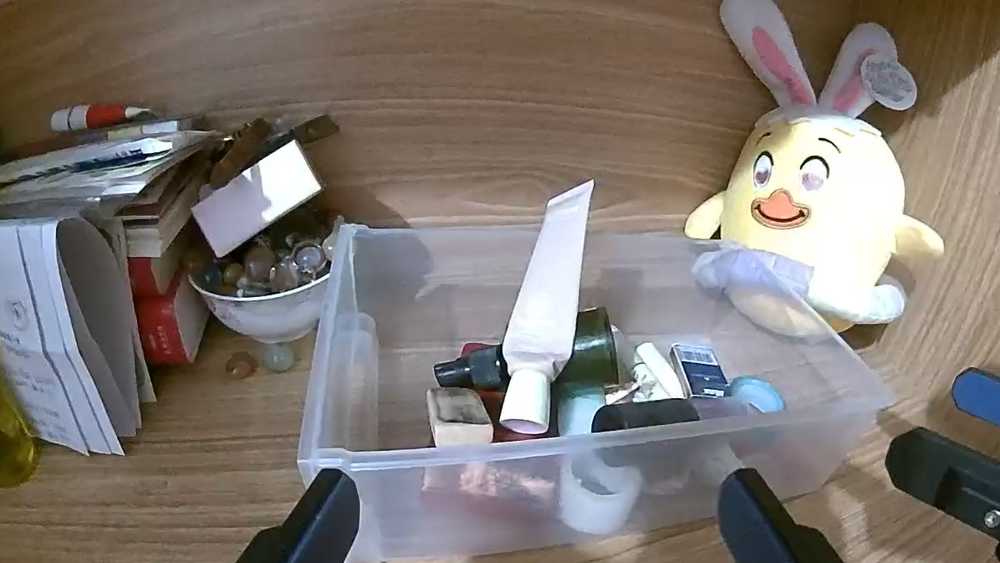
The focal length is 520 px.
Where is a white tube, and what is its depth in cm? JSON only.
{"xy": [541, 330], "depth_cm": 24.0}
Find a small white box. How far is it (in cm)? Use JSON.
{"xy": [272, 187], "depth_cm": 24.3}
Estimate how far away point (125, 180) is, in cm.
16.5
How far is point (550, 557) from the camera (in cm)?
20.8
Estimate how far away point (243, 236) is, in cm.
24.5
